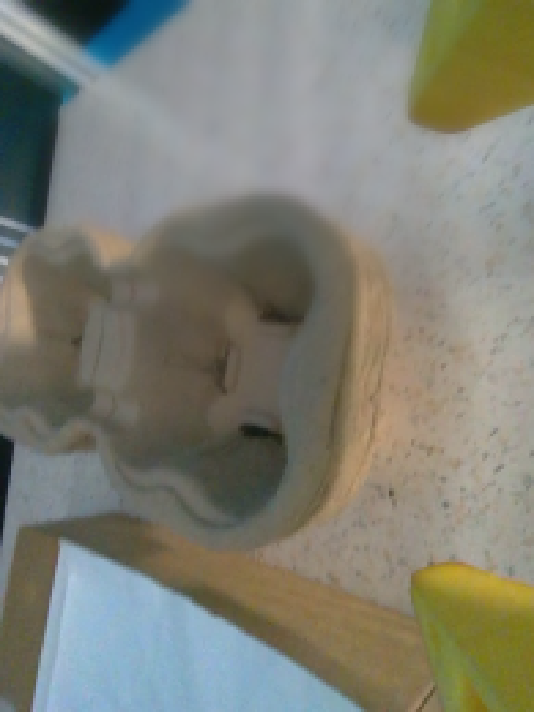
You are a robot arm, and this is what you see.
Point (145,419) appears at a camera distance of 169 mm.
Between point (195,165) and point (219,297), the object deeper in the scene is point (195,165).
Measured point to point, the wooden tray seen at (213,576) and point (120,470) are 58 mm apart.
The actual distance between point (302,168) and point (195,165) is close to 89 mm.
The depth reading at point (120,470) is 154 mm.
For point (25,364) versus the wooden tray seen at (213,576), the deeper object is point (25,364).
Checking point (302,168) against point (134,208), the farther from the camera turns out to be point (134,208).
